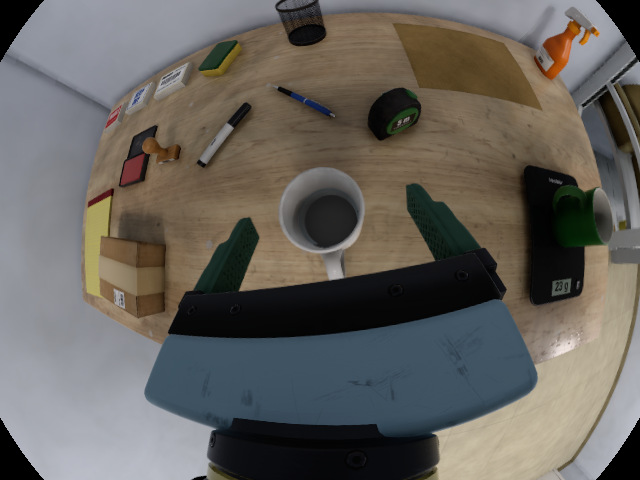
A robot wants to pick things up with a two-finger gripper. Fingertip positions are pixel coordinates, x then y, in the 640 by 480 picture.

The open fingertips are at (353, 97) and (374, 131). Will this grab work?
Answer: No

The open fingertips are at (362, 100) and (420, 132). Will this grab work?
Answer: Yes

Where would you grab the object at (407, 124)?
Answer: [[368, 104], [421, 122]]

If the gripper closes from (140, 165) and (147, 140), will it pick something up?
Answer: No

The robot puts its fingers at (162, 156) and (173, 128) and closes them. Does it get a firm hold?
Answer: No

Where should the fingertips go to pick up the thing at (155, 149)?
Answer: [[153, 160], [158, 138]]

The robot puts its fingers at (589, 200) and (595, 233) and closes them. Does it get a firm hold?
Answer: No

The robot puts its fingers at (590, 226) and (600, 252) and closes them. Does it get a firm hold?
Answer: Yes

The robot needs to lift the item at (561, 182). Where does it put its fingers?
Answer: [[583, 187], [595, 248]]

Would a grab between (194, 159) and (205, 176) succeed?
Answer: No

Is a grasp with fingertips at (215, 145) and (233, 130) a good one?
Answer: No

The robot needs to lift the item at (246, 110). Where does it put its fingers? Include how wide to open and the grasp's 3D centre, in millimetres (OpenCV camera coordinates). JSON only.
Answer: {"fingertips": [[216, 131], [235, 142]], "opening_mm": 59, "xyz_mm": [-164, -178, 328]}

